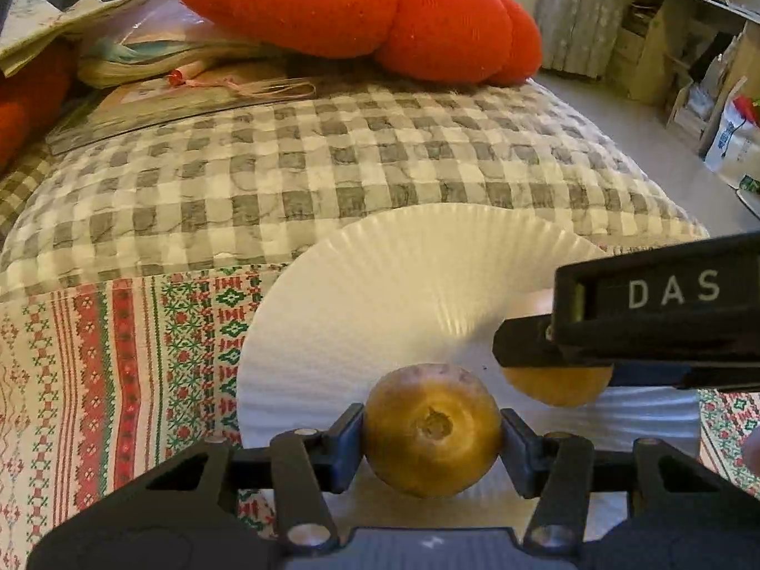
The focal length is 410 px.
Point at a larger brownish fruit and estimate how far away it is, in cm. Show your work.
Pixel: (430, 431)
Edge pixels: (362, 430), (500, 430)
Size in pixels = 500 − 362 = 138 px
Physical size ≈ 4.3 cm
Distance = focal length × physical size ÷ size in pixels = 410 × 4.3 ÷ 138 = 12.8 cm
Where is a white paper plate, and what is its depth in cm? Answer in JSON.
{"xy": [418, 284], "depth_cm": 20.5}
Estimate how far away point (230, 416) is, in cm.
17.3
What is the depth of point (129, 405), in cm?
16.9
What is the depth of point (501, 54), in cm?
27.1
